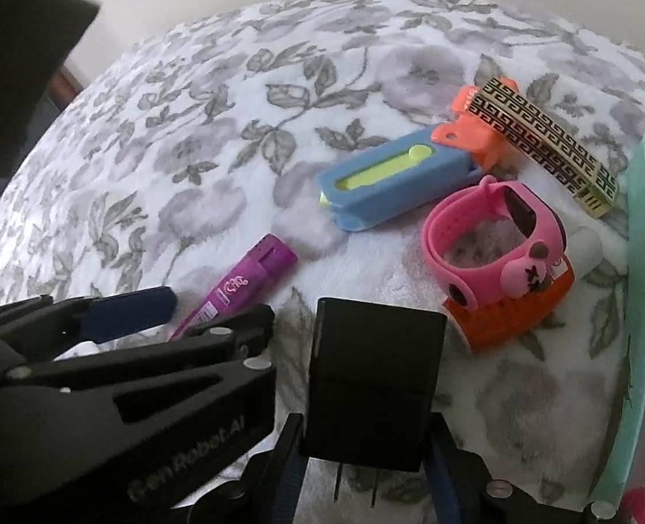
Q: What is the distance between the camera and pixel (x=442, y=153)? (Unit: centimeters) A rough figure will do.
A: about 15 cm
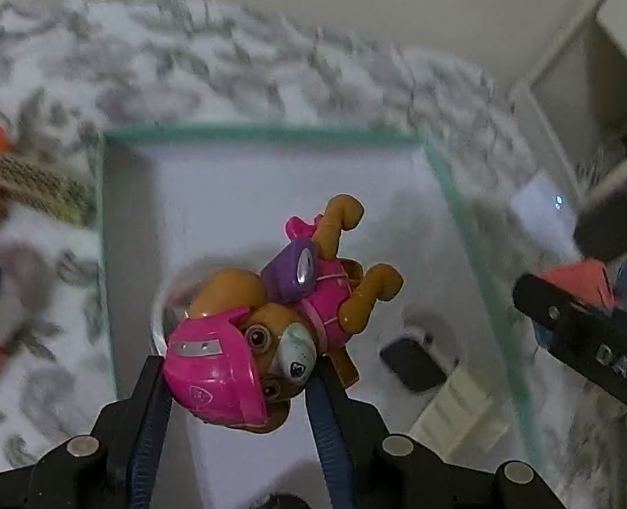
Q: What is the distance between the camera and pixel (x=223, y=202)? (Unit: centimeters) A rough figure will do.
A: about 24 cm
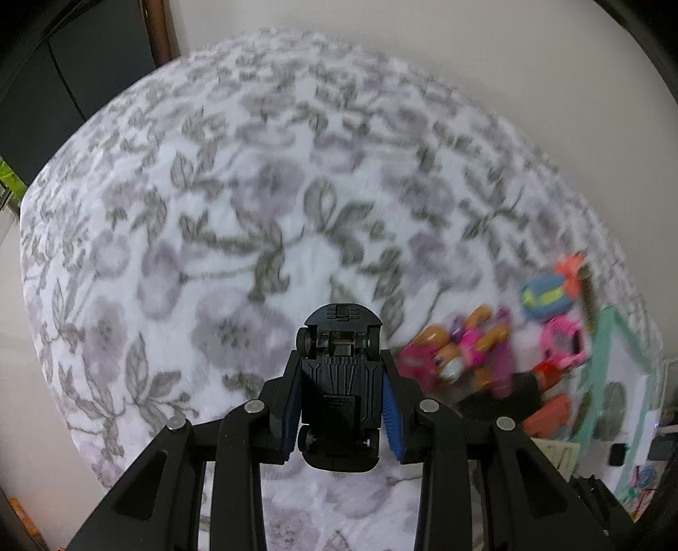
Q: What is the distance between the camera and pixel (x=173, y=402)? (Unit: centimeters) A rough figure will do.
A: about 14 cm
